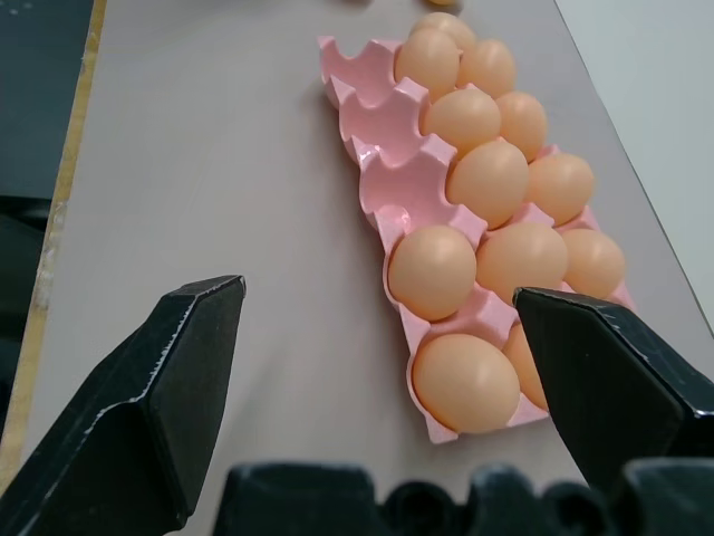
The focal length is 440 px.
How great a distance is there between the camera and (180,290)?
0.259 feet

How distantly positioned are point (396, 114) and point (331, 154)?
0.139 feet

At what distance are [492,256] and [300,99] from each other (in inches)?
5.82

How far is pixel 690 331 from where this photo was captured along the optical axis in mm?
273

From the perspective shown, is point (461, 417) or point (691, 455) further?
point (461, 417)

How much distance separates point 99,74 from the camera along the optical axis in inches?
9.29

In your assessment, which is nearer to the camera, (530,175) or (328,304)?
(328,304)

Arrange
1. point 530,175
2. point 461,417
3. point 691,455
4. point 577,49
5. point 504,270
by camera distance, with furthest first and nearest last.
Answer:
point 577,49
point 530,175
point 504,270
point 461,417
point 691,455

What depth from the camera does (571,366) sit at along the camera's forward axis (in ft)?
0.264

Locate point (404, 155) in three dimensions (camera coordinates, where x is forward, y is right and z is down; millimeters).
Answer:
(234, 27, -58)

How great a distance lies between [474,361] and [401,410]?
0.139ft

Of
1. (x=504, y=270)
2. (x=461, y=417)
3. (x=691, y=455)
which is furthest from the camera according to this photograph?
(x=504, y=270)

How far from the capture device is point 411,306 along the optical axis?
18.4cm

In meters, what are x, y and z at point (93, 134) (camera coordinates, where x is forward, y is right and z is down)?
(0.217, -0.128, -0.065)

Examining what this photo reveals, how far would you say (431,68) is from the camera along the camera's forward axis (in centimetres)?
25.6

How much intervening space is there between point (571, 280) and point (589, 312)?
0.514 feet

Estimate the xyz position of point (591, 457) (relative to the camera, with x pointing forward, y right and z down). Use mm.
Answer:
(77, 42, 34)

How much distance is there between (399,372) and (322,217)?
0.087 m

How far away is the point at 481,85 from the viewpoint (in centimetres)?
27.3

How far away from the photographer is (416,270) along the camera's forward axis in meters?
0.182

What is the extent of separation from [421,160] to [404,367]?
0.103 m

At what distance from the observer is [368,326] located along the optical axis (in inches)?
8.20

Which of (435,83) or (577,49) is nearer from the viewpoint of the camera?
(435,83)
